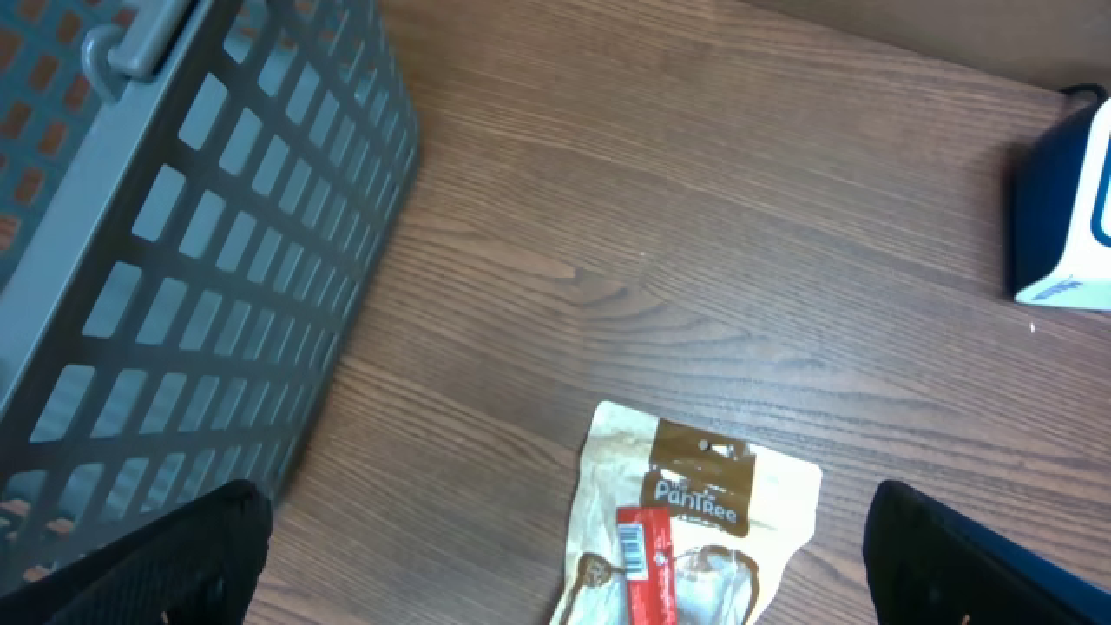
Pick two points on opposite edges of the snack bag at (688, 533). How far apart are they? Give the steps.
True size ≈ 14.5 cm
Endpoints: (571, 511), (793, 553)
Apparent size = √((793 − 571)² + (553 − 511)²) = 226 px
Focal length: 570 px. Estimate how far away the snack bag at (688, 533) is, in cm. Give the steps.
Distance = focal length × true size / apparent size = 570 × 14.5 / 226 = 36.6 cm
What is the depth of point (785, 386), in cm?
39.3
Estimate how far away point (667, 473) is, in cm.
37.0
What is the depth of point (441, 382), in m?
0.410
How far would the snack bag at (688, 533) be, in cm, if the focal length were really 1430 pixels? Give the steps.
Distance = focal length × true size / apparent size = 1430 × 14.5 / 226 = 91.7 cm
